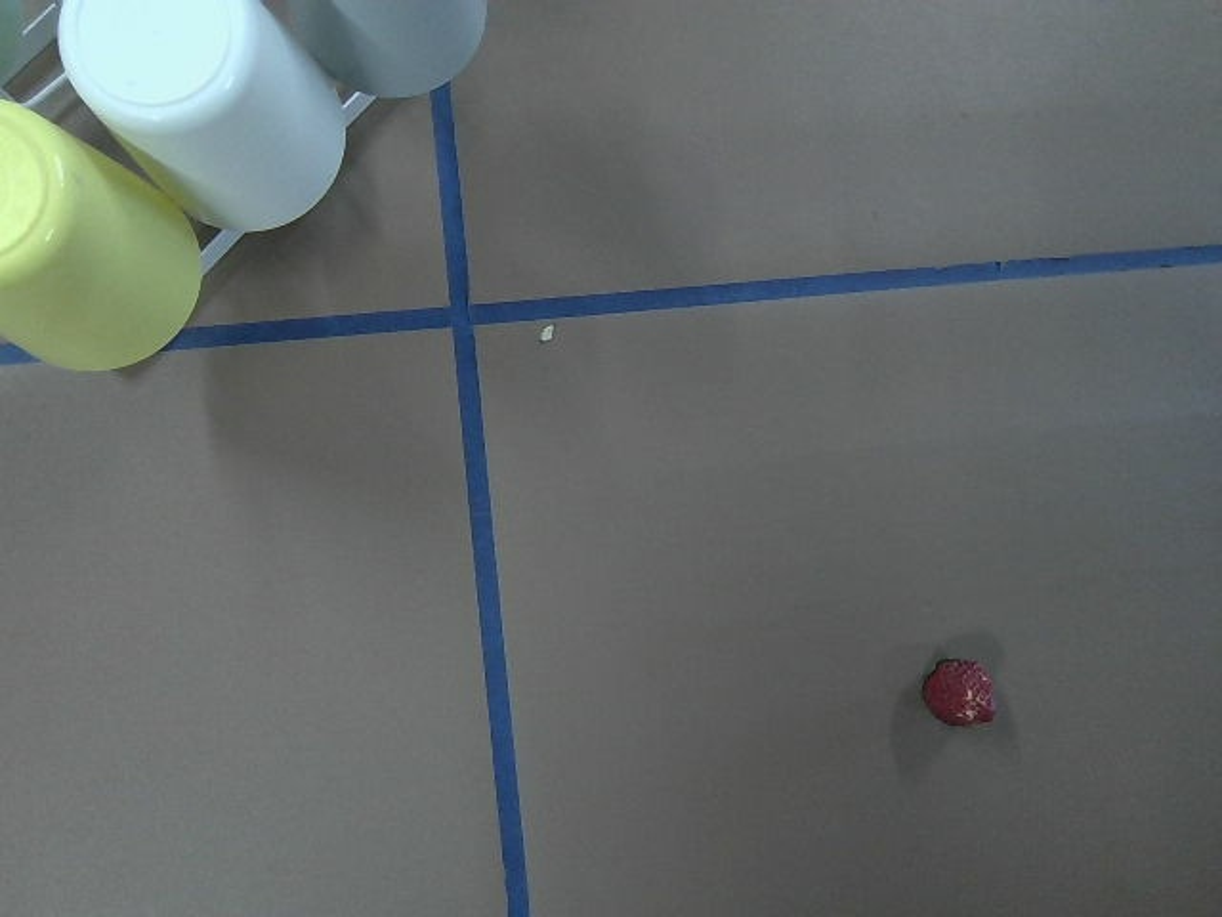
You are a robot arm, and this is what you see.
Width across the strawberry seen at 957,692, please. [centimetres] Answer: ~2.9 centimeters
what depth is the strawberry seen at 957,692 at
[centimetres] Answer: ~39.5 centimeters
